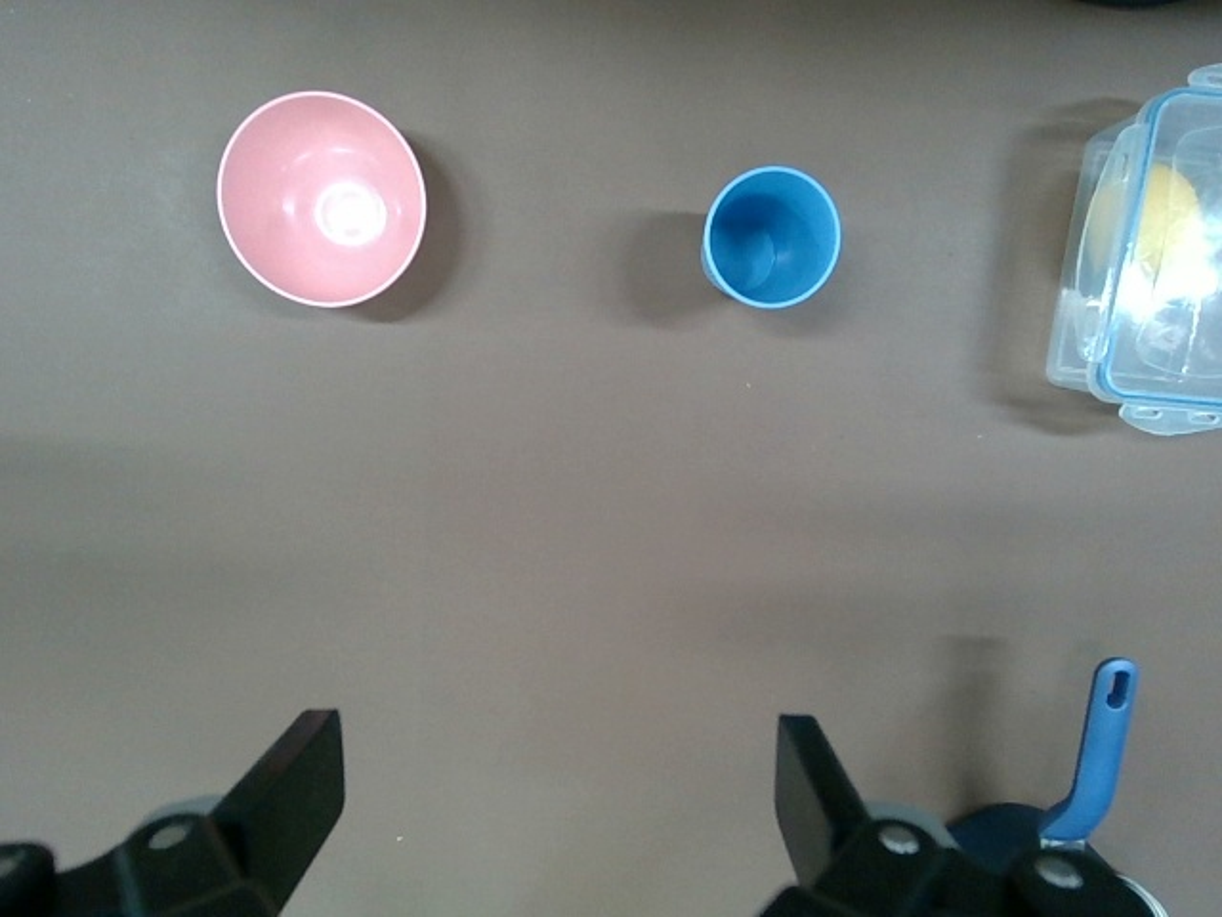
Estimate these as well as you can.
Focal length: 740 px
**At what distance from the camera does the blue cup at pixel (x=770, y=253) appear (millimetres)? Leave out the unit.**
546

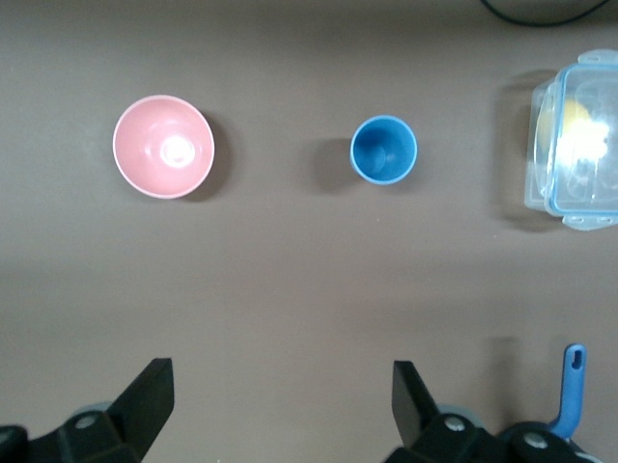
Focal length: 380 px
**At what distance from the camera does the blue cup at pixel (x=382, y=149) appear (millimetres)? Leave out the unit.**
561

